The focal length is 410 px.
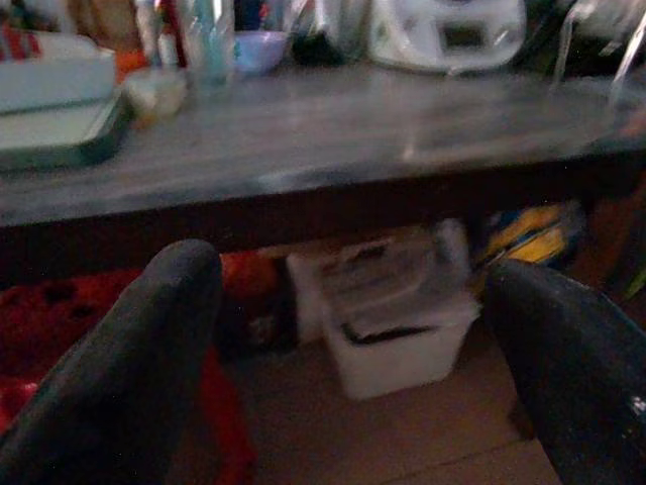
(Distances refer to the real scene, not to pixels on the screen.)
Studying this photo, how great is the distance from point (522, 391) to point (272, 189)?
323mm

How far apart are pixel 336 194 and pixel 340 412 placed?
2.461ft

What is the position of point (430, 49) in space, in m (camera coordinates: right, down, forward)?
(0.193, -0.363, 0.780)

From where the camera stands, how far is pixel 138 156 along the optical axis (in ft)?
1.466

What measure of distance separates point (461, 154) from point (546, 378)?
1.267 ft

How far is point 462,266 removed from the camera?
1.097m

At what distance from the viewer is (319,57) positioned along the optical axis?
2.988 ft

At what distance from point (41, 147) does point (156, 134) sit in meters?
0.146

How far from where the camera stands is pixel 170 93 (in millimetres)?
551

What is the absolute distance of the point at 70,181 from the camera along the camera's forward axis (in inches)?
15.28

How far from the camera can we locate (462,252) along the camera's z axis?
1.104 meters

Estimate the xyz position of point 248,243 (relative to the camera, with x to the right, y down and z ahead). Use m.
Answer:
(-0.081, 0.002, 0.420)

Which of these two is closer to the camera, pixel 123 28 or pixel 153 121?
pixel 153 121

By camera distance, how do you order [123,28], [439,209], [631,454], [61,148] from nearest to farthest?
[631,454] < [61,148] < [439,209] < [123,28]

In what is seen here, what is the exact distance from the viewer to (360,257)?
1.042 meters

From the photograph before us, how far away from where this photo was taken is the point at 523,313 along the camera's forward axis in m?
0.087

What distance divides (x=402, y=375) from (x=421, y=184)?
69.5 centimetres

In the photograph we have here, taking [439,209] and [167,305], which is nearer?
[167,305]

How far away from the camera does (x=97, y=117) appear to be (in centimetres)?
46.2

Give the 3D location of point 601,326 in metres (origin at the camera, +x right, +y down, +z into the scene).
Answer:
(0.046, 0.015, 0.069)

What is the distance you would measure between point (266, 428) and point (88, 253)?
73.3cm

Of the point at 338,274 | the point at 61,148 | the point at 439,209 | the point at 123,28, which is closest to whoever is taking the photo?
the point at 61,148

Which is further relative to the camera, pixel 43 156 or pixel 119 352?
pixel 43 156
